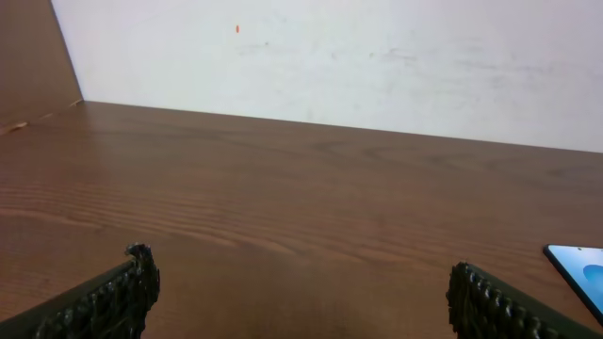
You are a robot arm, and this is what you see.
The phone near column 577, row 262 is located 375 millimeters from the end effector's fingertips.
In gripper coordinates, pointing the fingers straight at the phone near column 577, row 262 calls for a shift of 291 millimeters to the right and 158 millimeters down.
